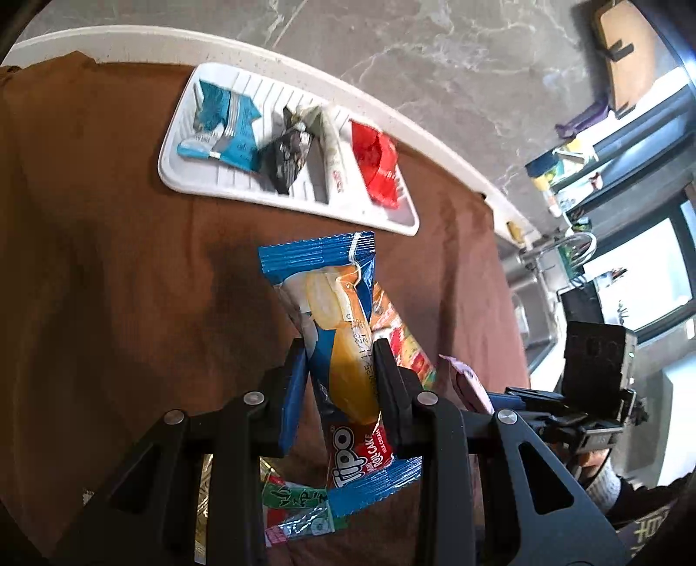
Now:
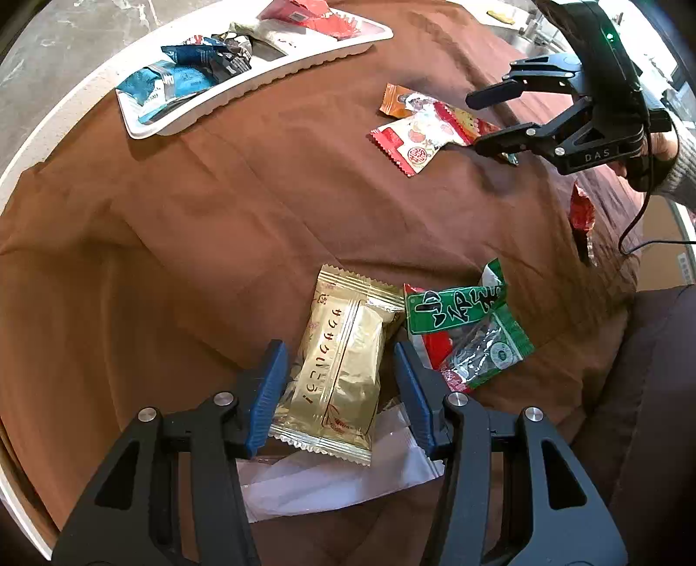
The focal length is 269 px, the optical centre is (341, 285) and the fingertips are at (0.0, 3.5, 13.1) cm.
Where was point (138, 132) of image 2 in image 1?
[164, 170]
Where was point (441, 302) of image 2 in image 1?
[290, 494]
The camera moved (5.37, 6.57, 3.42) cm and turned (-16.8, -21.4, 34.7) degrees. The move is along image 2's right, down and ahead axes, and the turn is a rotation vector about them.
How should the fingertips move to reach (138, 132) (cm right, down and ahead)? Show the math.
Same point in image 1: (164, 170)
Lens distortion: too large to triangulate
Depth by eye ≈ 15.2 cm
Right of the camera ≈ -17.4 cm
Down from the camera ≈ -13.1 cm
From the fingertips = (right, down, depth) - fingertips = (-17.4, -13.1, 15.2) - (0.0, 3.5, 13.1) = (-17.4, -16.6, 2.1) cm
Between the fingers? no
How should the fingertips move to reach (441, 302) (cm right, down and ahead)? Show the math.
Same point in image 1: (290, 494)
Lens distortion: too large to triangulate
Depth by eye ≈ 12.7 cm
Right of the camera ≈ 5.0 cm
Down from the camera ≈ 0.9 cm
From the fingertips = (right, down, depth) - fingertips = (5.0, 0.9, 12.7) - (0.0, 3.5, 13.1) = (5.0, -2.6, -0.4) cm
Between the fingers? no
